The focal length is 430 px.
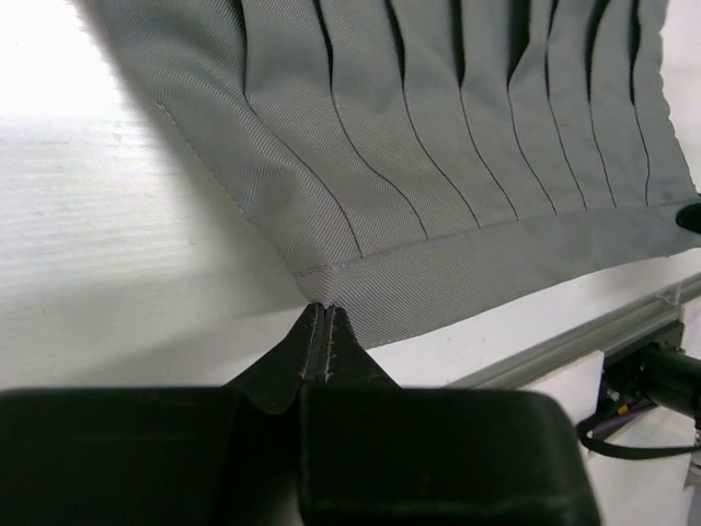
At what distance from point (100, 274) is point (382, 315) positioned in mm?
122

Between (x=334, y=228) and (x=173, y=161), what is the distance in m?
0.074

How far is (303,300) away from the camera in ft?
0.763

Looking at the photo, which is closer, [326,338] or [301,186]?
[326,338]

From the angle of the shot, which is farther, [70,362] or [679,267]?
[679,267]

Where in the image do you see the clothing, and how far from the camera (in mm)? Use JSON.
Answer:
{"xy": [461, 163], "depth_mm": 249}

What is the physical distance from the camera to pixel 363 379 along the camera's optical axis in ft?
0.275

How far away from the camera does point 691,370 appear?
44.0cm

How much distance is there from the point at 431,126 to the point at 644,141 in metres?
0.231

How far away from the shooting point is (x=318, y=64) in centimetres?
19.0

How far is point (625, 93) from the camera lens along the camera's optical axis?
0.344 metres

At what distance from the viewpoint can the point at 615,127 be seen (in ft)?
1.098

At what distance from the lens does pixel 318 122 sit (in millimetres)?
192

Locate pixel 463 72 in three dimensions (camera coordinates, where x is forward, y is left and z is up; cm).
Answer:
(24.7, -7.0, 11.2)

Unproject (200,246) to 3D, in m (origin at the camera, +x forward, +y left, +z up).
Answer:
(0.196, 0.064, 0.010)

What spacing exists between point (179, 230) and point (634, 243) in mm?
328

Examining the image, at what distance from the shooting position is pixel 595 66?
316 millimetres

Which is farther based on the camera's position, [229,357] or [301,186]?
[229,357]
